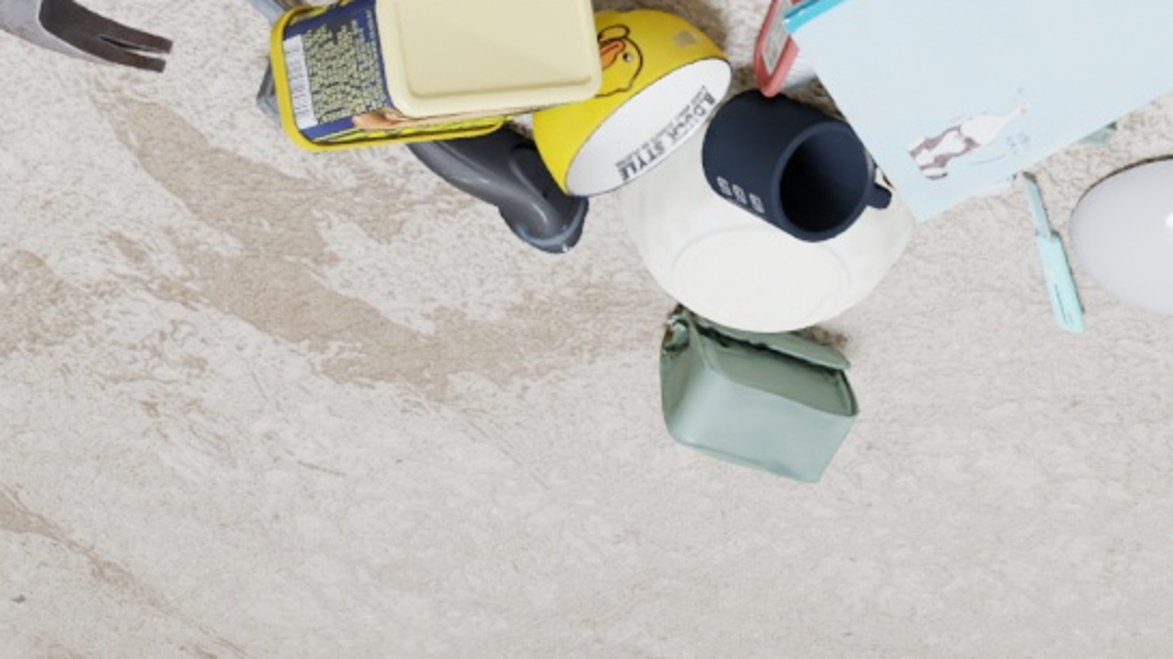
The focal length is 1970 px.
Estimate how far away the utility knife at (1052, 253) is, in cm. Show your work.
Edge pixels: (1026, 173), (1076, 334)
Real size across the line of sight: about 10.9 cm
Size in the image = sqrt((1076 - 1026)^2 + (334 - 173)^2) = 169 px
Depth = focal length * real size / size in the image = 1970 * 10.9 / 169 = 127.1 cm
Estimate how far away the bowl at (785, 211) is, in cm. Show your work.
Edge pixels: (677, 304), (864, 144)
Real size across the line of sight: about 15.5 cm
Size in the image = sqrt((864 - 677)^2 + (304 - 144)^2) = 246 px
Depth = focal length * real size / size in the image = 1970 * 15.5 / 246 = 124.1 cm
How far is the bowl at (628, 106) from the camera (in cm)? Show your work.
Edge pixels: (690, 23), (555, 182)
Real size across the line of sight: about 11.7 cm
Size in the image = sqrt((690 - 555)^2 + (182 - 23)^2) = 209 px
Depth = focal length * real size / size in the image = 1970 * 11.7 / 209 = 110.3 cm
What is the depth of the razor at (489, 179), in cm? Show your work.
Edge pixels: (430, 141), (571, 248)
Real size across the line of sight: about 10.8 cm
Size in the image = sqrt((571 - 430)^2 + (248 - 141)^2) = 177 px
Depth = focal length * real size / size in the image = 1970 * 10.8 / 177 = 120.2 cm
